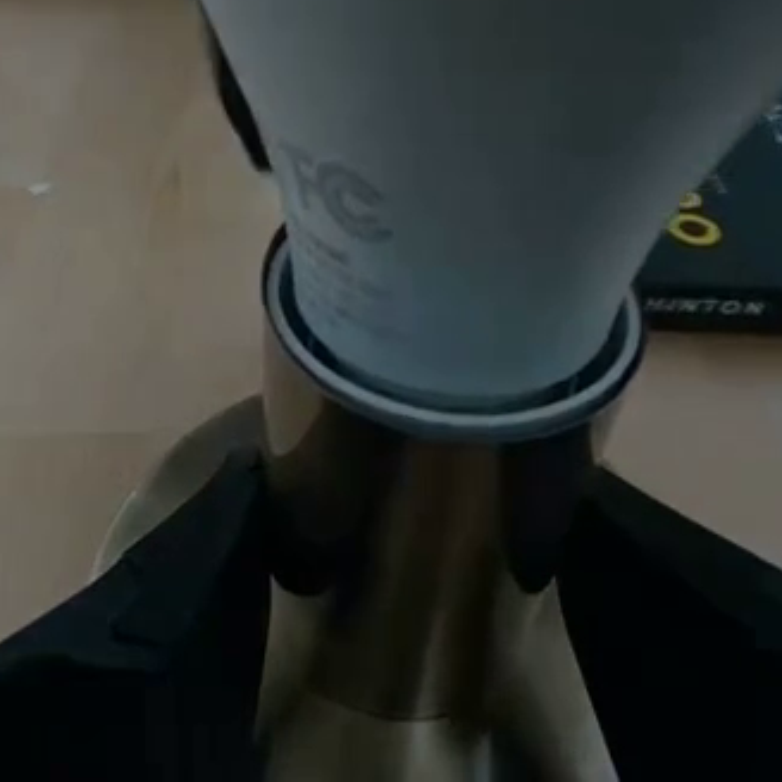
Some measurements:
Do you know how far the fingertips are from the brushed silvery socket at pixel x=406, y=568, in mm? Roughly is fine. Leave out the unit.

27

